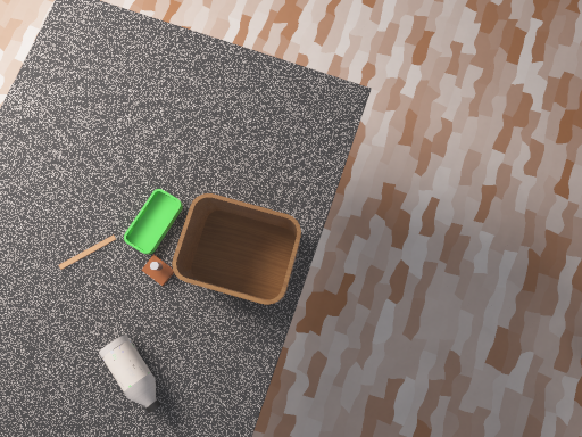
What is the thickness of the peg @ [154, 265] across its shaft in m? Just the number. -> 0.02
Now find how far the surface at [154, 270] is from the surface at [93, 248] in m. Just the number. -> 0.16
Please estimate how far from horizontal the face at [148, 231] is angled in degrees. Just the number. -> 0
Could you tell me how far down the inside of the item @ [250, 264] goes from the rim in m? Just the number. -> 0.14
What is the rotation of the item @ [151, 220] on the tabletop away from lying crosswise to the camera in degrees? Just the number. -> 59
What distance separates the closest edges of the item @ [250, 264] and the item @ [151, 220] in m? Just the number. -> 0.06
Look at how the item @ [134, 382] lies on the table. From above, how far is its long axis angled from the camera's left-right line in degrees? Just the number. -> 53
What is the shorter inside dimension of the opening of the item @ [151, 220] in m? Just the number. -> 0.07
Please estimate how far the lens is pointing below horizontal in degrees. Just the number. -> 79
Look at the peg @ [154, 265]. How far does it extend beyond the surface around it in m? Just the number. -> 0.03
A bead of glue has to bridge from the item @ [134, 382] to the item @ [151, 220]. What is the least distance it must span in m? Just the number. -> 0.18
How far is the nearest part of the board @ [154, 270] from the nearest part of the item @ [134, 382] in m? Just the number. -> 0.13
